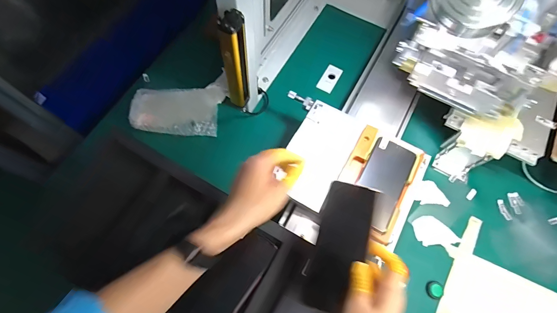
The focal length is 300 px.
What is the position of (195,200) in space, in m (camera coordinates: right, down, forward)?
(-0.143, 0.077, 0.516)

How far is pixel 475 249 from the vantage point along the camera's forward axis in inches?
23.51

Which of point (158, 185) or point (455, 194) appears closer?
point (158, 185)

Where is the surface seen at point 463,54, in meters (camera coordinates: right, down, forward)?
(0.274, -0.151, 0.443)

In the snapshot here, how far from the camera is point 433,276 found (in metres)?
0.574

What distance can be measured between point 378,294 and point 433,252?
335mm

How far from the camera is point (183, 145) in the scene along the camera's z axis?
68.0cm

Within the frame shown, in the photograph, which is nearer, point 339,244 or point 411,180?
point 339,244

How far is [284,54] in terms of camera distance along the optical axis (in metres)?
0.737

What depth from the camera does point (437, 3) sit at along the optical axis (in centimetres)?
28.4

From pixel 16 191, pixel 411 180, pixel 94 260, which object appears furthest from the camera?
pixel 16 191

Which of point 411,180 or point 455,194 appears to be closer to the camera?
point 411,180

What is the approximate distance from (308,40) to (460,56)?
1.312 ft

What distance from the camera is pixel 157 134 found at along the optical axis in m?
0.667

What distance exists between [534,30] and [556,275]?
0.497m

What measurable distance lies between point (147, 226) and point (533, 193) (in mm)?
761

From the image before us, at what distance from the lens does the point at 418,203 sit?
618 millimetres

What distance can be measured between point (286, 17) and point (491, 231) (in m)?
0.635

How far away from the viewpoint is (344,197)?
0.396 metres

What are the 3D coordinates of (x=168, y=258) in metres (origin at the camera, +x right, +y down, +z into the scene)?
(-0.113, 0.105, 0.307)

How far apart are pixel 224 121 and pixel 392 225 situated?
430 millimetres

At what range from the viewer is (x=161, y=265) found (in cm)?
30.5

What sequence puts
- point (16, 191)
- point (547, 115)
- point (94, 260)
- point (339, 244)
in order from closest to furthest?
point (339, 244), point (94, 260), point (547, 115), point (16, 191)
